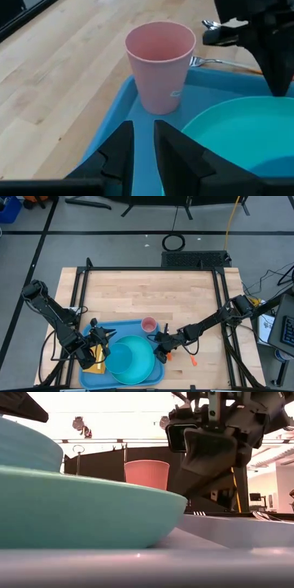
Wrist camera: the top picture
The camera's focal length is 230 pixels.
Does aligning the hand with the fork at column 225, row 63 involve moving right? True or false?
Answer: True.
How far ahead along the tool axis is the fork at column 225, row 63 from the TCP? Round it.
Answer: Approx. 27 cm.
